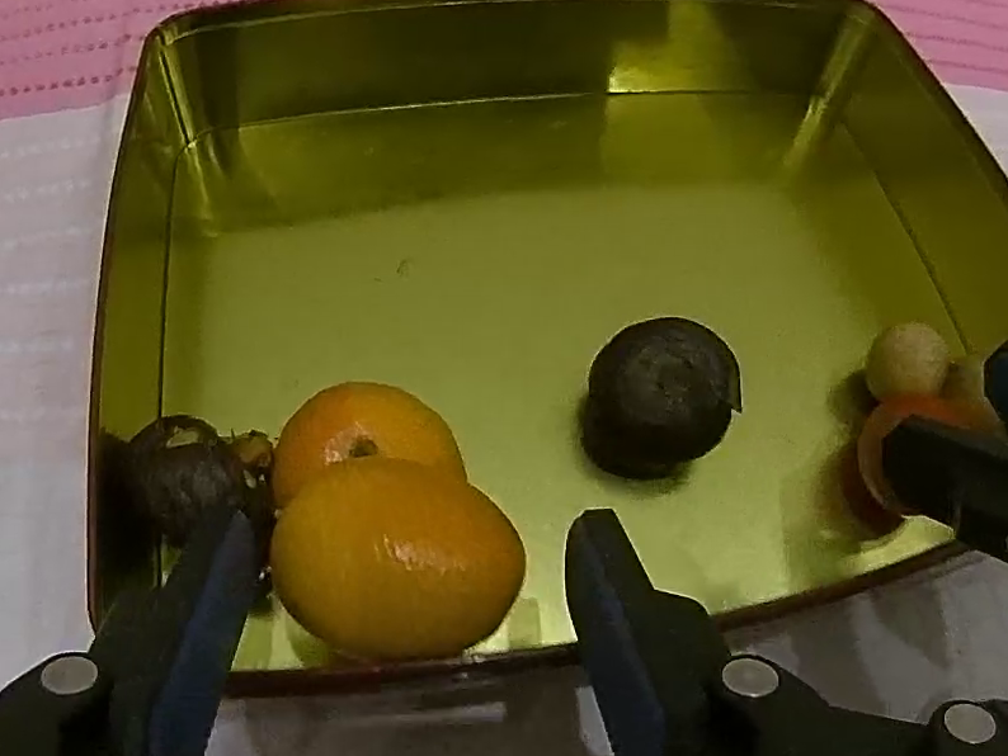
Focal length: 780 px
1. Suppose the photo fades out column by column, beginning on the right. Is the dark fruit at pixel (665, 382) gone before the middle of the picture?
yes
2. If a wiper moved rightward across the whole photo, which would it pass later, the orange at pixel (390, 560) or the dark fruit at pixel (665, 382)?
the dark fruit
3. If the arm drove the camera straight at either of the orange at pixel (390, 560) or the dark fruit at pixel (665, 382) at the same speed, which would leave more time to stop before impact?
the dark fruit
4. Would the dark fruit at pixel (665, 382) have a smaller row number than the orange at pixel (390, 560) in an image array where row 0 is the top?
yes
